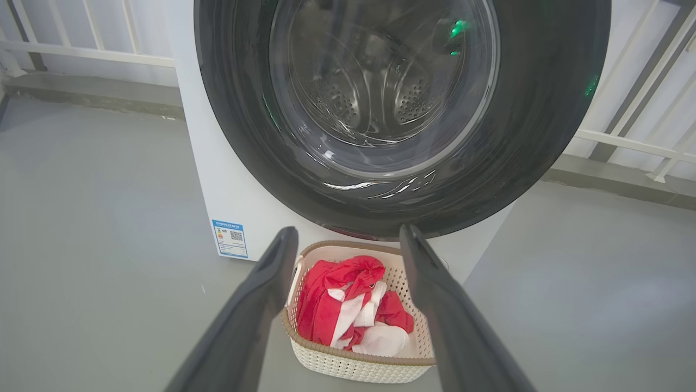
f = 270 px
In the actual world, point (387, 332) is how far from point (574, 228), in meters? Leave out the unit.

0.979

Please compare point (65, 146) and point (406, 165) and say which is nearer to the camera.

point (406, 165)

Which is nearer to us in this shot, point (574, 228) or point (387, 332)?

point (387, 332)

How far away from the viewer does point (641, 310) sit, in meters? Leave out the unit.

0.734

Depth check: which is nearer the camera, point (126, 229) or point (334, 140)?

point (334, 140)

In three-dimensional space, how far apart are point (406, 165) and point (334, 140), in meters? Leave out the unit.

0.137

